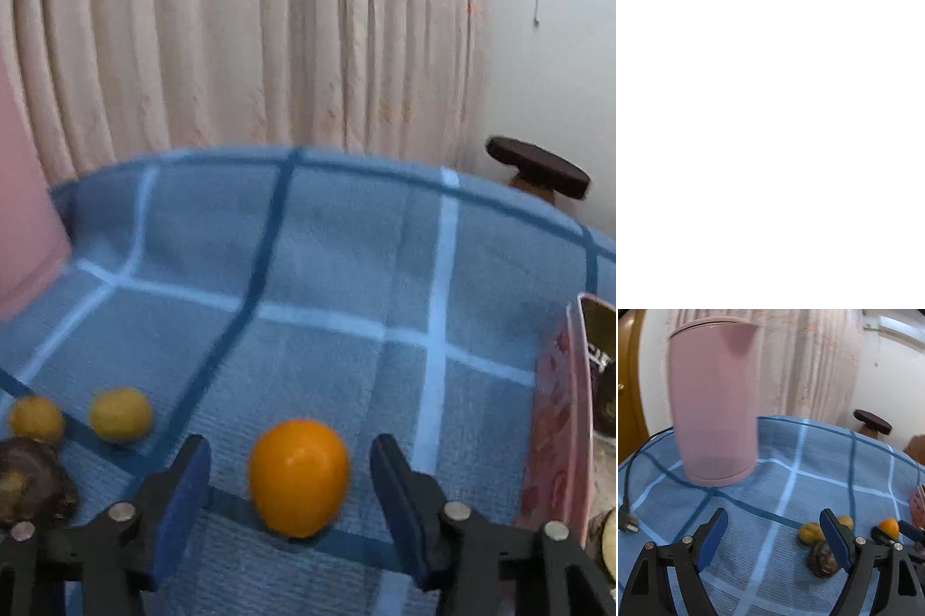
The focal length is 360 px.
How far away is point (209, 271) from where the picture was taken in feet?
0.709

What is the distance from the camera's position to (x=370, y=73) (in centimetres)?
116.7

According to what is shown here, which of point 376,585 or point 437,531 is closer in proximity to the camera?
point 437,531

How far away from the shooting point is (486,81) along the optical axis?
1.721 metres

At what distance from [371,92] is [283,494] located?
1.497m

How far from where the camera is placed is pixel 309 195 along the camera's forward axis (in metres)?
0.214

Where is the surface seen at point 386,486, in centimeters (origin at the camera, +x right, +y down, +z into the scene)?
(2.3, 5.1, 9.1)

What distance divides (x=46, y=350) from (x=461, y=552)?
222 mm

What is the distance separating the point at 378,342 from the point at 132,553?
0.144 meters

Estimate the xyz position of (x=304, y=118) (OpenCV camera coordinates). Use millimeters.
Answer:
(-4, -676, 1135)

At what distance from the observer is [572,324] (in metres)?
0.136

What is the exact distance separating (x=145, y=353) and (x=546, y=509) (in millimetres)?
194

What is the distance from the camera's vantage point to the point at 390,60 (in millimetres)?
1200

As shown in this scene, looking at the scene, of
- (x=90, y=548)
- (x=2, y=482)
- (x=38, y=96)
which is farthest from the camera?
(x=38, y=96)

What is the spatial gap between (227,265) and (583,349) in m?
0.197

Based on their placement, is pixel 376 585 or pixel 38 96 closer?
pixel 376 585

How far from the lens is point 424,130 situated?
5.367 feet

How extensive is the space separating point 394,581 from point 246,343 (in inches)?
5.10

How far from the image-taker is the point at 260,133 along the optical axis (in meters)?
1.037

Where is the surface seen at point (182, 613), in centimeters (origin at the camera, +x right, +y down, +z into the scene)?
(-4.1, 10.1, 8.0)

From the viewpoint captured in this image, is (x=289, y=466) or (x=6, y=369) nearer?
(x=289, y=466)

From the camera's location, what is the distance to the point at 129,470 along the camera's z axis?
122 mm

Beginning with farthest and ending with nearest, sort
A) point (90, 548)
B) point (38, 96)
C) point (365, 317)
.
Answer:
point (38, 96)
point (365, 317)
point (90, 548)
